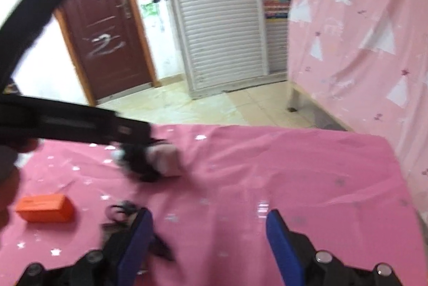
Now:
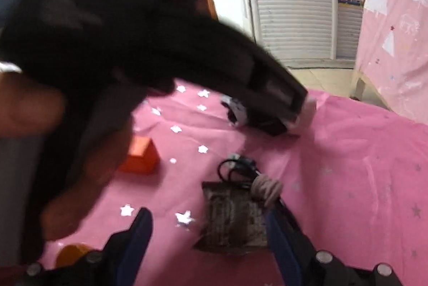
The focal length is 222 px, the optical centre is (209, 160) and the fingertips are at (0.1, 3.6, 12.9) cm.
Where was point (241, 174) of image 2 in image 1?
[126, 215]
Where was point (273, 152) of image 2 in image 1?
[157, 192]
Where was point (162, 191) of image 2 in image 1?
[79, 235]
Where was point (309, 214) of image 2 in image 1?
[184, 241]
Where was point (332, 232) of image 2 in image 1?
[205, 254]
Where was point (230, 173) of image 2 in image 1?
[116, 215]
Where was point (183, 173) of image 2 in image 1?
[93, 218]
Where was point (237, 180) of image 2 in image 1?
[121, 220]
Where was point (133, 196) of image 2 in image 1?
[58, 241]
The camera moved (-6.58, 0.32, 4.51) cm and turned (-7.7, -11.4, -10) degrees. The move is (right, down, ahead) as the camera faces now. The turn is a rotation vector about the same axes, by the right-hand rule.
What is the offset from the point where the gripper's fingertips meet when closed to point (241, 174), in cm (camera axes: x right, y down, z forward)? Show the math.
Match in image 1: (126, 215)
Lens distortion: too large to triangulate
Depth by eye ~ 15.8 cm
Right of the camera = (x - centre x) * depth / focal length = (241 - 209) * 15.8 / 222 = 2.3 cm
Down from the camera = (y - centre y) * depth / focal length = (174 - 160) * 15.8 / 222 = 1.0 cm
From the fingertips = (right, down, depth) - fingertips = (2.3, 1.0, 15.8) - (0.1, 3.6, 12.9) = (2.2, -2.6, 2.9) cm
Would closing now pinch that exact spot? no
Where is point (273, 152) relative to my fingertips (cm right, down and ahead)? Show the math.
Match in image 1: (157, 192)
Lens distortion: small
Corrected for the turn = (157, 192) rotated by (7.7, 11.4, 10) degrees = (200, 156)
Parallax in x = 200 - 273 = -73 px
Pixels from centre = 200 - 209 = -9 px
Depth = (focal length * move right - pixels from centre * move ahead) / parallax = (222 * (-6.58) - (-9) * 4.51) / (-73) = (-1460.76 - (-40.59)) / (-73) = -1420.17 / (-73) = 19.5 cm
Right of the camera ~ 5.8 cm
Down from the camera ~ -0.8 cm
From the fingertips = (right, down, depth) - fingertips = (5.8, -0.8, 19.5) - (0.1, 3.6, 12.9) = (5.7, -4.4, 6.6) cm
Would closing now pinch that exact spot? no
